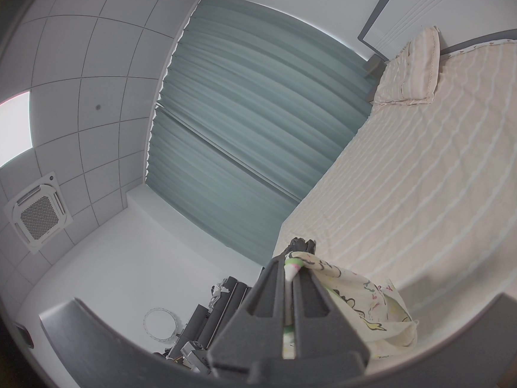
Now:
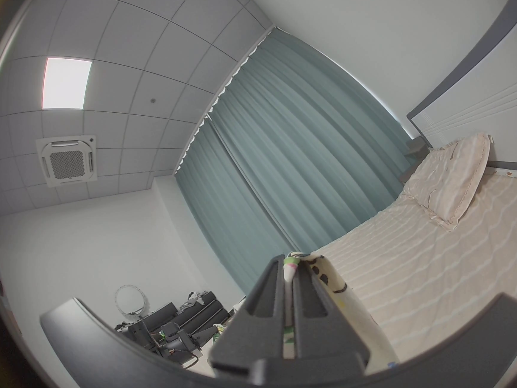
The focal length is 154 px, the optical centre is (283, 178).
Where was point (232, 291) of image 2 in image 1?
[248, 266]
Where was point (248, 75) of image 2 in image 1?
[189, 48]
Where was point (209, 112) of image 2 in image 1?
[159, 100]
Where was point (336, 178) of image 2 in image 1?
[308, 114]
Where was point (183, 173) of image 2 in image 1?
[154, 176]
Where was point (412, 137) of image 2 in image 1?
[367, 59]
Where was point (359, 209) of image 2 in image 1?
[339, 137]
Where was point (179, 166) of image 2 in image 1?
[146, 170]
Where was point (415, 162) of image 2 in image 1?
[375, 81]
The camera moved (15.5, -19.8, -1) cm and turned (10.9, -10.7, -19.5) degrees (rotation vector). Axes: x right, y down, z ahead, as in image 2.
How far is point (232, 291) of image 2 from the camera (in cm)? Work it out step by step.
Same point in image 1: (248, 266)
Lens distortion: too large to triangulate
Depth by eye ≈ 227.5 cm
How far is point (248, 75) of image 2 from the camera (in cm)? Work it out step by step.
Same point in image 1: (189, 48)
Lens distortion: too large to triangulate
Depth by eye ≈ 187.8 cm
